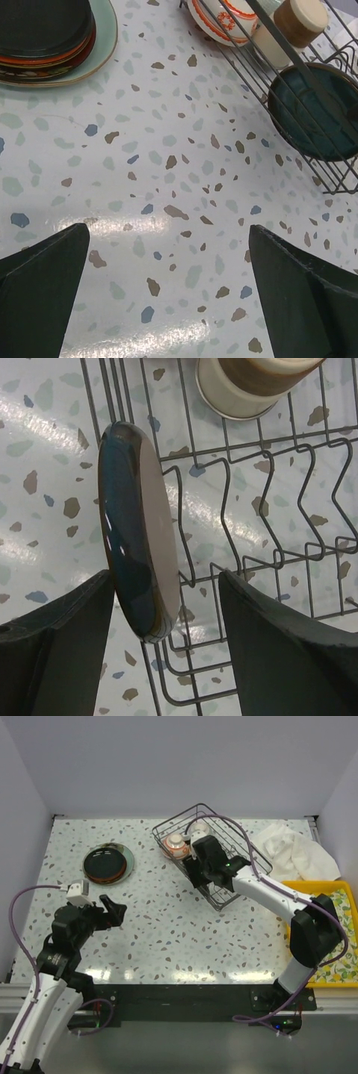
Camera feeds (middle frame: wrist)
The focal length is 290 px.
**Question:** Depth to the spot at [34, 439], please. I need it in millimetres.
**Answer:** 249mm.

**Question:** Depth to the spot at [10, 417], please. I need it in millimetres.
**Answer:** 244mm.

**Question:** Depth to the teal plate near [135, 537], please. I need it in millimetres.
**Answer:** 129mm.

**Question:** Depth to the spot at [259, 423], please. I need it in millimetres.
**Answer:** 275mm.

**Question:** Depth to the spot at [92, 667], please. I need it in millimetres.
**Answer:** 105mm.

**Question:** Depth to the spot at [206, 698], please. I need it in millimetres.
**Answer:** 298mm.

